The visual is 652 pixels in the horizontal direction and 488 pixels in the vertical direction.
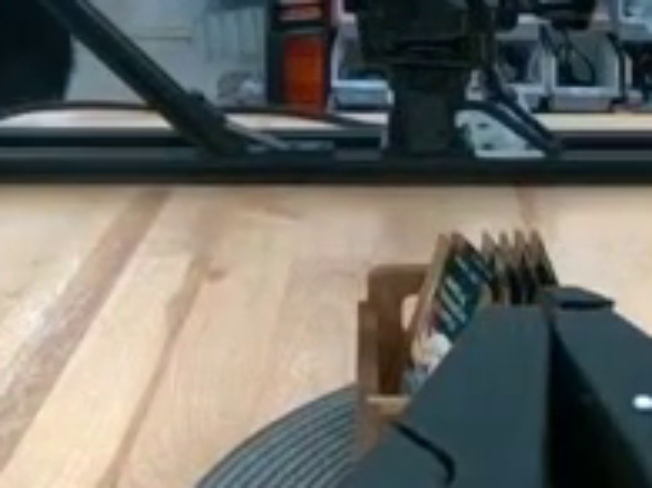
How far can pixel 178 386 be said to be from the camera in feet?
1.65

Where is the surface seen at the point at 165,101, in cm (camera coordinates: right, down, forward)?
(-10.8, -9.8, 76.2)

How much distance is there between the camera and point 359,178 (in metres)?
0.74

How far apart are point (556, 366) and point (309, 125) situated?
2.456 ft

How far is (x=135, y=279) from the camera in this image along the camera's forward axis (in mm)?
616

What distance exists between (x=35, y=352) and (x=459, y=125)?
350 mm

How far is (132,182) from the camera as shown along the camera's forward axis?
758mm

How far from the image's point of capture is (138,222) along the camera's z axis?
692mm

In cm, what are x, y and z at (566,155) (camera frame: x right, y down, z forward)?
(16.4, -6.0, 72.9)

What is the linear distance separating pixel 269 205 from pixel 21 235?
149mm

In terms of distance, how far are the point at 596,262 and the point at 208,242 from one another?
0.23 metres

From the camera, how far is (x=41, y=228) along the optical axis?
0.68 metres

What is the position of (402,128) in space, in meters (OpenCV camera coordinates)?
(0.054, -0.079, 0.741)

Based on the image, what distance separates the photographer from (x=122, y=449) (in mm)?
459

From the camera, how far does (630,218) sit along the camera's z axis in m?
0.67

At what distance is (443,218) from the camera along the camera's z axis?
0.68 metres

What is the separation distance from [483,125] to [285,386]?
339mm
